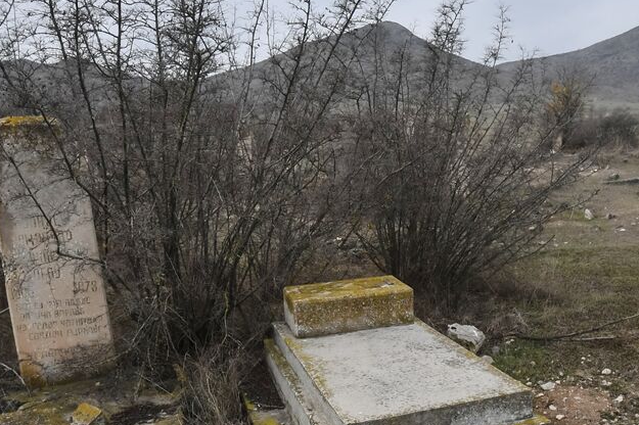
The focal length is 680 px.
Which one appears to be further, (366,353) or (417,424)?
(366,353)

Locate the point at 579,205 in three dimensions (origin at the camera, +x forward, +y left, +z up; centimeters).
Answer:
(998, -395, 11)

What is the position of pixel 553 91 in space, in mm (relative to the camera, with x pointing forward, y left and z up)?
(9084, -3180, 1625)

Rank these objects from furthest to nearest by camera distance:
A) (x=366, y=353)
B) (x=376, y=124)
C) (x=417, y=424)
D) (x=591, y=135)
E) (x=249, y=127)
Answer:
(x=591, y=135)
(x=376, y=124)
(x=249, y=127)
(x=366, y=353)
(x=417, y=424)

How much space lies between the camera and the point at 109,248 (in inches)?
180

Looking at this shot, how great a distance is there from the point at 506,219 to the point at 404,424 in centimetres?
322

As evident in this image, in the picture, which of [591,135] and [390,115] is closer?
[390,115]

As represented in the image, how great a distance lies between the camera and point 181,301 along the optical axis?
4.53m

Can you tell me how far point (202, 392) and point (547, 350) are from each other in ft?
8.25

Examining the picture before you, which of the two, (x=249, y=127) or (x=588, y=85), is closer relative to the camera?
(x=249, y=127)

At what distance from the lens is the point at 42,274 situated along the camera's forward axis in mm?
4471

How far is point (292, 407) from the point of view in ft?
12.5

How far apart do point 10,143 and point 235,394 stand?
1.96m

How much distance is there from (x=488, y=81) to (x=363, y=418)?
3805 mm

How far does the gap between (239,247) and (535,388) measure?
84.1 inches

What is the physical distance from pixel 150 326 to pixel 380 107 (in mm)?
2493

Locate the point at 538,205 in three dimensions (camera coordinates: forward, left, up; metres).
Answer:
(5.88, -1.95, 0.06)

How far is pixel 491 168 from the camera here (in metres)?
5.67

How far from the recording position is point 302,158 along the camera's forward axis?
14.8ft

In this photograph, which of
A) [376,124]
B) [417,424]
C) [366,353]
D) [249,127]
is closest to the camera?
[417,424]

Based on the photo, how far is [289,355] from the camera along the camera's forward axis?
13.3ft

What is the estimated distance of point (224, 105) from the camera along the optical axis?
15.8 feet

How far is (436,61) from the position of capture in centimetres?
578
